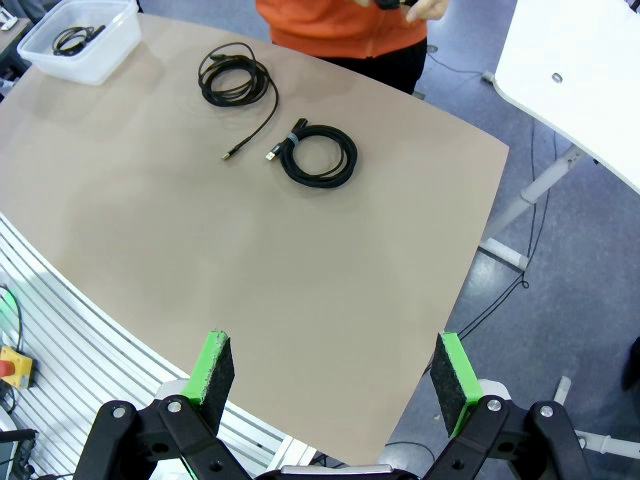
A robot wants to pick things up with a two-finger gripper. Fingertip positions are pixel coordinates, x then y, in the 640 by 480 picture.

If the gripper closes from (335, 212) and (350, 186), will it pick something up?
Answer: No

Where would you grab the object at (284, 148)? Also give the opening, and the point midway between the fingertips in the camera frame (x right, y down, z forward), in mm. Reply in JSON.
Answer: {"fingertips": [[328, 163], [357, 178]], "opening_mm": 54, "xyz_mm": [34, -123, 568]}

